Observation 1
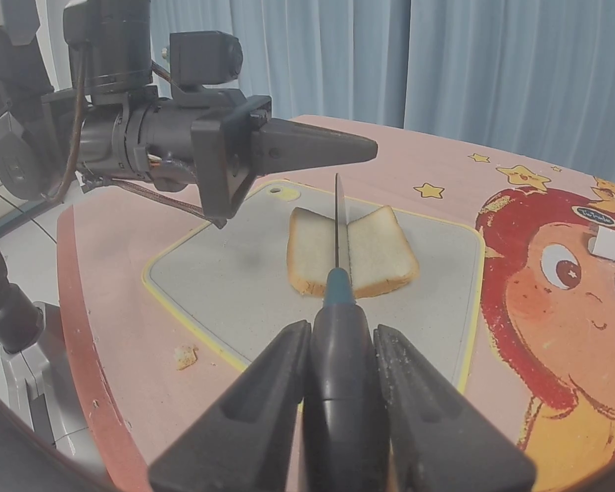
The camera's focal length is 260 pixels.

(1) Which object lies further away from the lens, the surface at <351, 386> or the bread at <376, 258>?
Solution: The bread at <376, 258>
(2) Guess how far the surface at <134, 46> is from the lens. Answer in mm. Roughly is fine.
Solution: 117mm
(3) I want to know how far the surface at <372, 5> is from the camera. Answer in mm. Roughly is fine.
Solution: 682mm
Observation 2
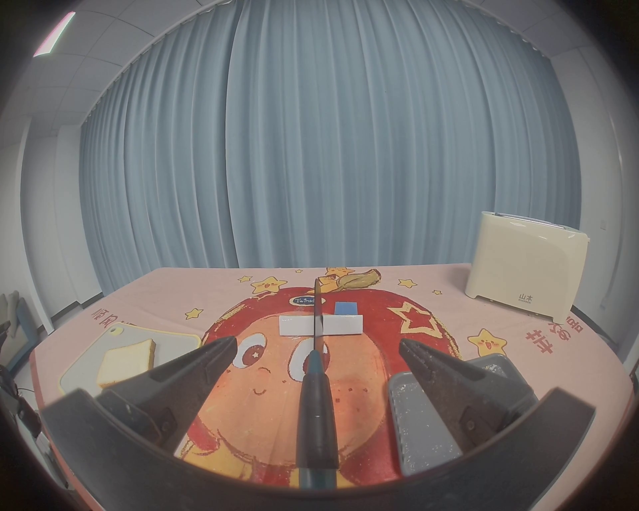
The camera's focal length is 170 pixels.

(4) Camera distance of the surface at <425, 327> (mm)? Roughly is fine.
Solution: 220mm
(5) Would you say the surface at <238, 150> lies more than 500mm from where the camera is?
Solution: Yes
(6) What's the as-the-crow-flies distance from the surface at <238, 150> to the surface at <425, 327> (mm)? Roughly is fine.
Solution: 1096mm
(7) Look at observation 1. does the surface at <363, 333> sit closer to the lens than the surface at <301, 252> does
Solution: Yes
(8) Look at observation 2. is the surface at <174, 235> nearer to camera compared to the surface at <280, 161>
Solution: No
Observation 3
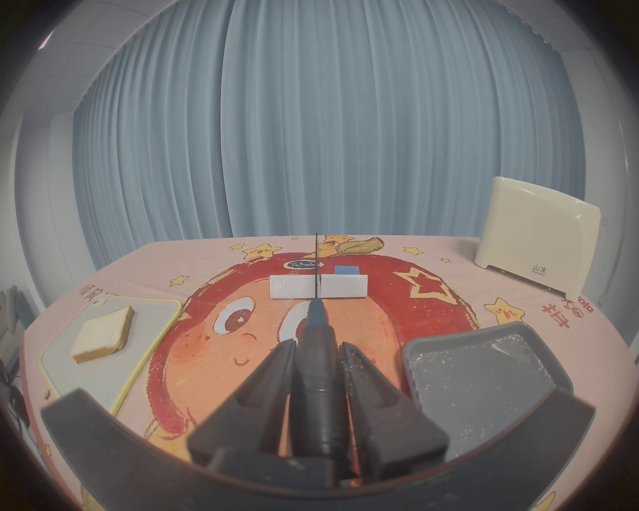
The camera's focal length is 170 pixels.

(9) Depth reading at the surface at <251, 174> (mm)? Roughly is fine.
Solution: 846mm
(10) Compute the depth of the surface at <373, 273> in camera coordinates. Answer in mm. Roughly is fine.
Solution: 251mm
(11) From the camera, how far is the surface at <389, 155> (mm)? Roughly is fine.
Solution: 742mm
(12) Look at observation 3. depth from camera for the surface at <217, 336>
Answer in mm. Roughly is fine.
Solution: 149mm
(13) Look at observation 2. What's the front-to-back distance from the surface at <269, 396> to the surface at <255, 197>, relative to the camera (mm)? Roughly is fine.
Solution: 768mm
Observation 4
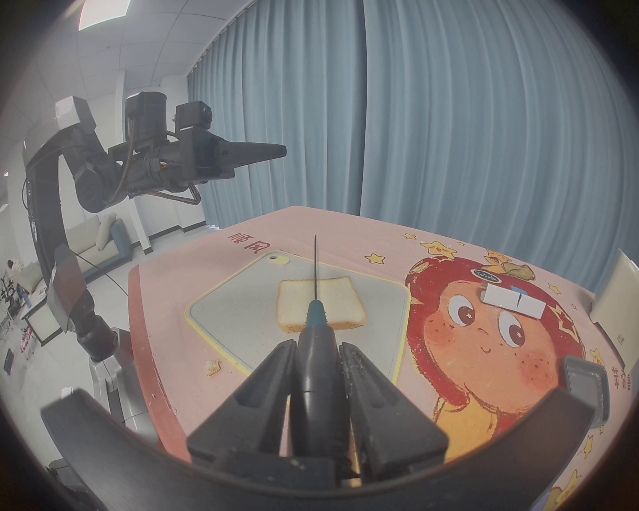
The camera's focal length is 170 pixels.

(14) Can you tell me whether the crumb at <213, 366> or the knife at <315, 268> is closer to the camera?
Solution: The crumb
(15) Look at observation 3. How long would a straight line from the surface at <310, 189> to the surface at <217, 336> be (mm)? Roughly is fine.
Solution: 819mm
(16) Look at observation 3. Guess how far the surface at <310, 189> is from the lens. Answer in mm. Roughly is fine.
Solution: 852mm
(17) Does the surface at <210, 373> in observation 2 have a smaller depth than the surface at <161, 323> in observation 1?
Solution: Yes
